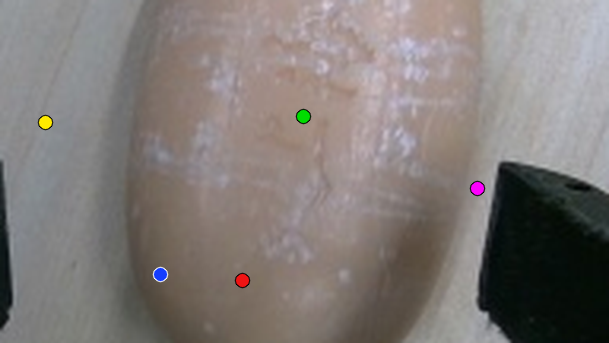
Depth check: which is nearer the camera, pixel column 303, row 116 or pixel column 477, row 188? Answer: pixel column 303, row 116
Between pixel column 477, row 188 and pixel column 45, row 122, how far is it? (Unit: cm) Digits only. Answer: 8.7
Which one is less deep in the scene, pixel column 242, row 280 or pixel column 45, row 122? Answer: pixel column 242, row 280
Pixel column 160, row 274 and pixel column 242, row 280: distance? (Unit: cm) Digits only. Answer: 1.4
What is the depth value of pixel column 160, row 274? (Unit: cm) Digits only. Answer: 11.3
